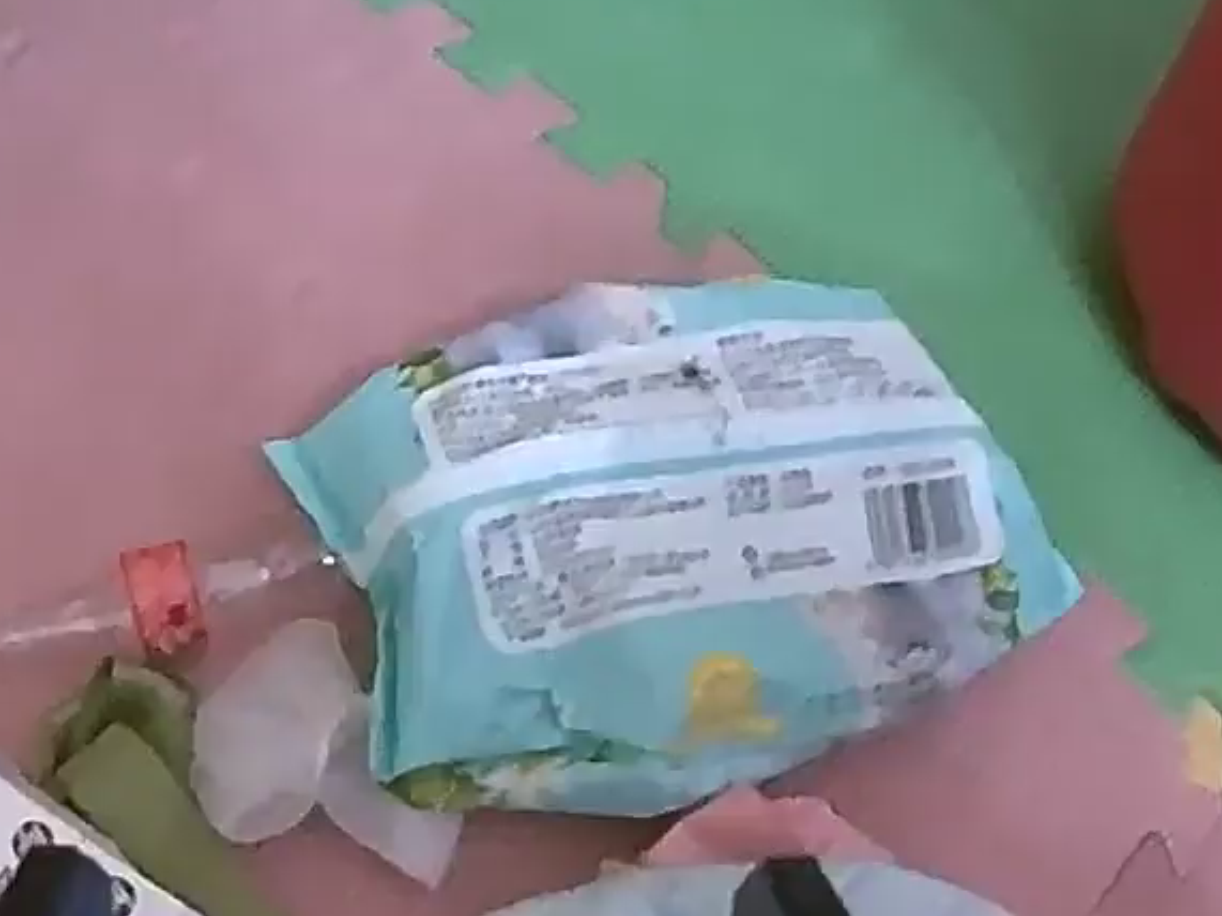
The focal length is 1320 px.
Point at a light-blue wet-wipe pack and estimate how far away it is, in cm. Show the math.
Location: (658, 538)
Endpoints: (572, 292), (765, 775)
Size in pixels = √((765 - 572)² + (775 - 292)²) = 520 px
True size ≈ 13.7 cm
Distance = focal length × true size / size in pixels = 1320 × 13.7 / 520 = 34.8 cm
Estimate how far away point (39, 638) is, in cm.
35.2
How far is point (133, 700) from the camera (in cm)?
33.1
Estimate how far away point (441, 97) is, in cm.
45.2
